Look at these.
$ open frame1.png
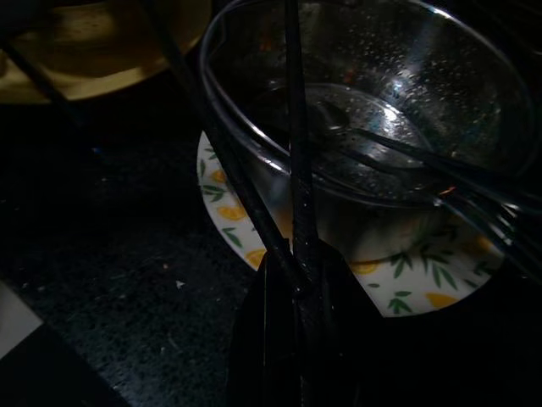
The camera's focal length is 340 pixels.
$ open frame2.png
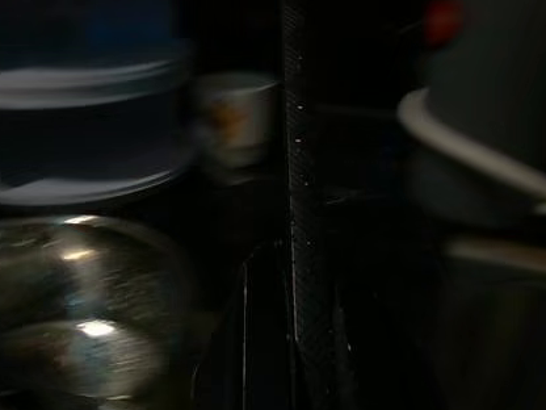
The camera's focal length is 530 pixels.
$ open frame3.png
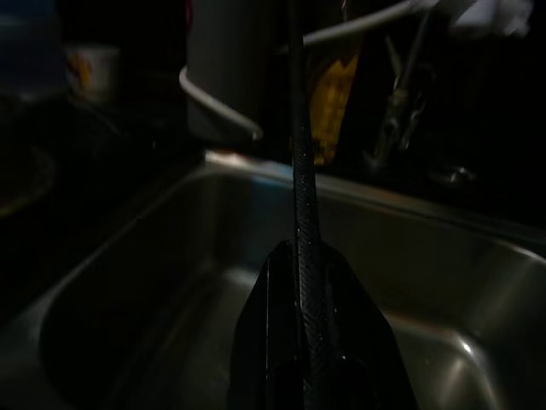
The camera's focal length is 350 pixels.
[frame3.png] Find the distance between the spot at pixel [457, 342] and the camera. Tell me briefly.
Roughly 47.5 cm from the viewpoint.
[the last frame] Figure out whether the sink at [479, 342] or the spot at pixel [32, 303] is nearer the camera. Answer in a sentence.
The spot at pixel [32, 303] is nearer.
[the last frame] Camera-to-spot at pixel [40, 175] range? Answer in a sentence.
The depth is 32.3 cm.
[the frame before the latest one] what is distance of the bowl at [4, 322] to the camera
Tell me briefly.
24.2 cm from the camera.
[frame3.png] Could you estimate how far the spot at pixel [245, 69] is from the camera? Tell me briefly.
Roughly 44.2 cm.
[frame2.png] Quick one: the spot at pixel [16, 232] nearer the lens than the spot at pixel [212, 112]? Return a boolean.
true
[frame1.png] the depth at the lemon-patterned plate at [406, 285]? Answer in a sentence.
It's about 16.5 cm away.
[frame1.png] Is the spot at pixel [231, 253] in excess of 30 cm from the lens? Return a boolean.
false
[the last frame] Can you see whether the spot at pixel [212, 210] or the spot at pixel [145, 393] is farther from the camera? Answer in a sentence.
The spot at pixel [212, 210] is the more distant one.
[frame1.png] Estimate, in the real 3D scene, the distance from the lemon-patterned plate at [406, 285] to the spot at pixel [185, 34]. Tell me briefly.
~21.2 cm
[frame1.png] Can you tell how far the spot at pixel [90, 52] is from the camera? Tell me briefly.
Depth: 22.7 cm.
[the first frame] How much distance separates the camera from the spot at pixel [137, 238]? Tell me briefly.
17.0 cm.
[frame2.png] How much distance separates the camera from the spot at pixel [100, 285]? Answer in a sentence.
The camera is 25.0 cm from the spot at pixel [100, 285].
